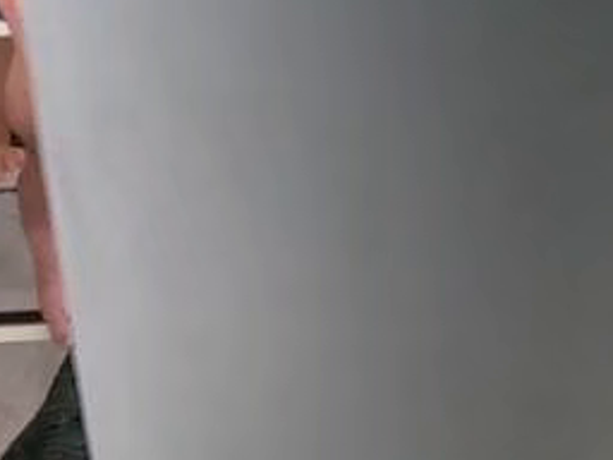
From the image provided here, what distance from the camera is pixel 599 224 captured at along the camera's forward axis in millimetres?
54

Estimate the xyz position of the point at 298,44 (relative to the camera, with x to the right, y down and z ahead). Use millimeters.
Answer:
(0, -10, 54)

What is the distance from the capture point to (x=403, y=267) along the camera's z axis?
5.6cm

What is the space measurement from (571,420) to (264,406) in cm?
1.9

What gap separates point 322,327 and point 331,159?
0.011 metres

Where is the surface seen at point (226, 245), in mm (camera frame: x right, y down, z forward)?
(-5, 1, 58)

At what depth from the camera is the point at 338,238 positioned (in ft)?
0.186

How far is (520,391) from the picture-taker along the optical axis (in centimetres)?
5.9

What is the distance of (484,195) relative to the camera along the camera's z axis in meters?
0.055

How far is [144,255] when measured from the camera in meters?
0.059

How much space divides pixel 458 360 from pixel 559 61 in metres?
0.019

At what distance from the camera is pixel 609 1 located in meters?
0.052

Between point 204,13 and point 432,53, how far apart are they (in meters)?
0.013

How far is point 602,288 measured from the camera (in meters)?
0.054

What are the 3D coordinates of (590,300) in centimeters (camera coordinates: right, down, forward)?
(1.6, 0.4, 5.4)

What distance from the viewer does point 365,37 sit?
0.054m
